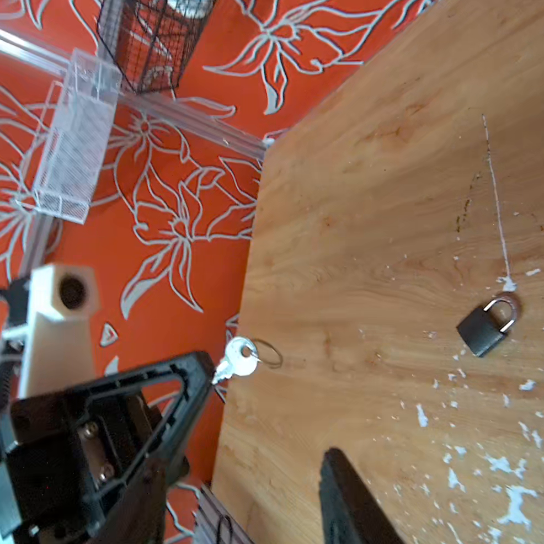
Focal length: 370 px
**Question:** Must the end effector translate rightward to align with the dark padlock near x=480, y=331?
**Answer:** Yes.

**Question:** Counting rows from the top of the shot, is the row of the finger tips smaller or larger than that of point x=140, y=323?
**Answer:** Larger.

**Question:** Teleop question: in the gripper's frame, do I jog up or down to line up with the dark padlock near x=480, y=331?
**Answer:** Down.

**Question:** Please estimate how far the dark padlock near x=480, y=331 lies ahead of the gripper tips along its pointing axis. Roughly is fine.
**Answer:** 19 centimeters.

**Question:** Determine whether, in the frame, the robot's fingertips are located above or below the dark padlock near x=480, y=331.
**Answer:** Below.

